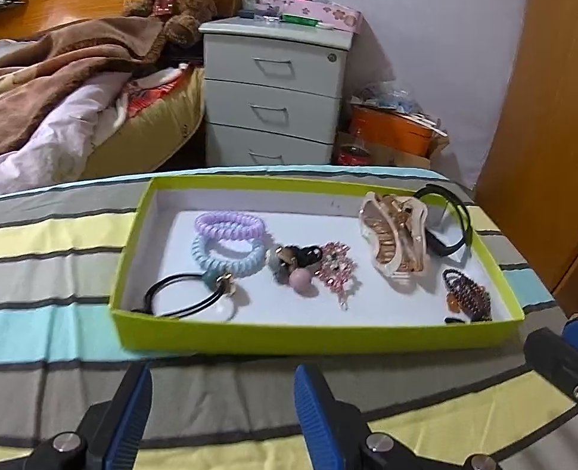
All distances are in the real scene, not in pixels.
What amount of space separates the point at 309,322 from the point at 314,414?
0.455ft

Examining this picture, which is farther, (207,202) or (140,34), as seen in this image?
(140,34)

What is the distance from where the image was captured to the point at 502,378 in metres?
0.219

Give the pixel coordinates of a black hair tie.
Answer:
[191,298]

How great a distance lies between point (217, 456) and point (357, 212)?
0.239 meters

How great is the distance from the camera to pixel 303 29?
3.135 ft

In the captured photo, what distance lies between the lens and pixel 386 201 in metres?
0.285

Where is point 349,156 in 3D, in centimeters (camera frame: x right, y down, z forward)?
(19.5, -24.8, 113.3)

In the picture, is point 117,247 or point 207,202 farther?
point 207,202

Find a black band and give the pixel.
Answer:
(450, 224)

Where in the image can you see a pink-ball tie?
(301,279)

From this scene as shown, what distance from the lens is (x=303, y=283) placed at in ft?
0.808

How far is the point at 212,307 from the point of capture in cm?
22.8

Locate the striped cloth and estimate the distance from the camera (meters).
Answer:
(0, 343), 0.174 meters

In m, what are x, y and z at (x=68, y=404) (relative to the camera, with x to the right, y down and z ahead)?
(-0.118, 0.092, 0.158)

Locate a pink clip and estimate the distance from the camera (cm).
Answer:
(336, 270), 27.1 cm

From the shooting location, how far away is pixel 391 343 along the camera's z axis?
0.698 feet

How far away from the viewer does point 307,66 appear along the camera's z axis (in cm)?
90.2

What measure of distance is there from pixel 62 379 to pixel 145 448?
2.62 inches

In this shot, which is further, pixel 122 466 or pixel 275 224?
pixel 275 224

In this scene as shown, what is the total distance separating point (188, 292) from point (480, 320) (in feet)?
0.707

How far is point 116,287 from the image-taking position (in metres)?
0.190

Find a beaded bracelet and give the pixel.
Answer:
[468, 292]
